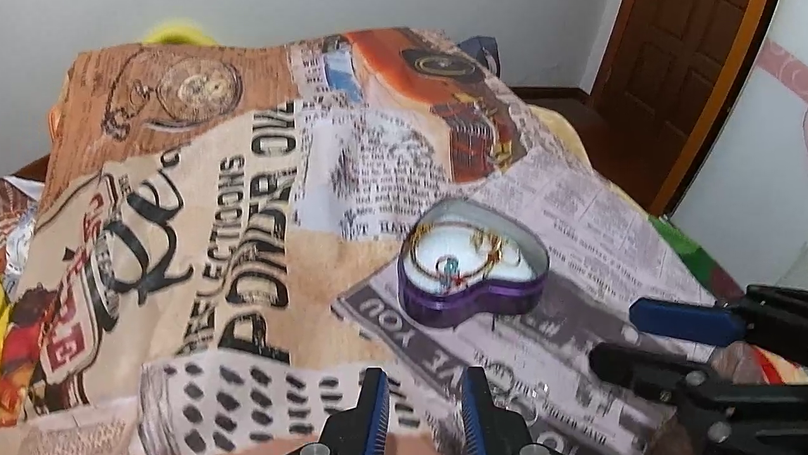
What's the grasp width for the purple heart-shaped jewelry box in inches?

Approximately 3.9 inches

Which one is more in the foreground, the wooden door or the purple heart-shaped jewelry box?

The purple heart-shaped jewelry box

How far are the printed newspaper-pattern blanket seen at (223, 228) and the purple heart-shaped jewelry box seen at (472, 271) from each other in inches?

Approximately 7.4 inches

